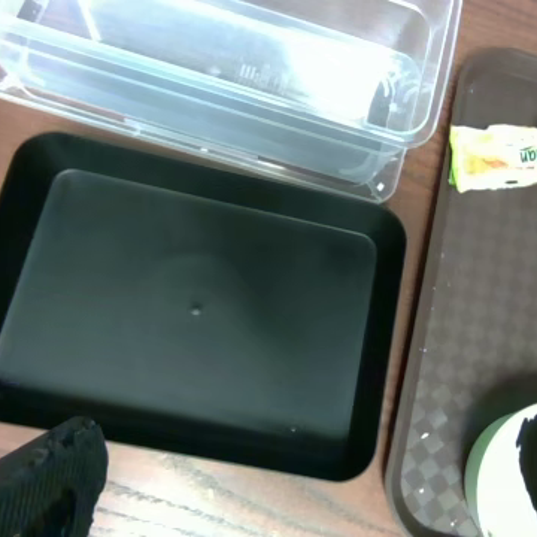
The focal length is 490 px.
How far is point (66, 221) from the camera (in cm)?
34.5
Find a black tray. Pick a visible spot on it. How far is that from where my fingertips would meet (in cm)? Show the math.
Where the fingertips would meet: at (305, 441), depth ≈ 9.5 cm
Black tray: at (175, 313), depth ≈ 34.2 cm
Forward = object depth - fingertip depth = 34.2 - 9.5 = 24.7 cm
Right of the fingertips ≈ -9.4 cm
Down from the fingertips ≈ -0.2 cm
Total distance = √(forward² + right² + down²) = √(24.7² + (-9.4)² + (-0.2)²) = 26.4 cm
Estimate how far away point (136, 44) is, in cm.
38.4
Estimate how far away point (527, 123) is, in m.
0.422
